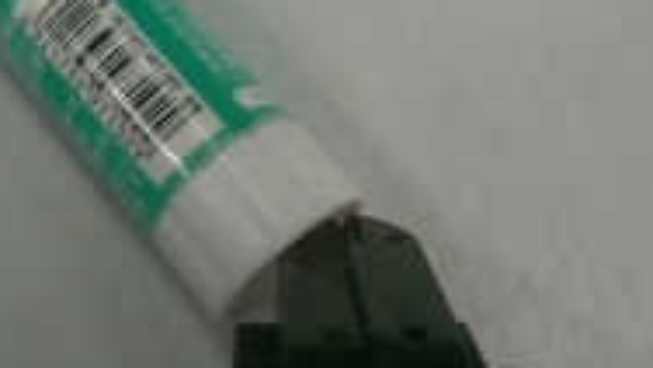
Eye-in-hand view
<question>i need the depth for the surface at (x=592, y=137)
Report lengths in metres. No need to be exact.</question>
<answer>approx. 0.11 m</answer>
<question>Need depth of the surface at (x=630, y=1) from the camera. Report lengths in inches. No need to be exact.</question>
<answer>approx. 5 in</answer>
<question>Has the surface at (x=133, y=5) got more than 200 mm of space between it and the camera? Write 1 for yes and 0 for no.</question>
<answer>0</answer>
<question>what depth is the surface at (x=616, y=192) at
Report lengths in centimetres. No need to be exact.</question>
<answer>approx. 11 cm</answer>
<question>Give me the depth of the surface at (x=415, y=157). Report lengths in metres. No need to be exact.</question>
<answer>approx. 0.12 m</answer>
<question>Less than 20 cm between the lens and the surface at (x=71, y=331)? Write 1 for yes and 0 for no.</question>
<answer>1</answer>
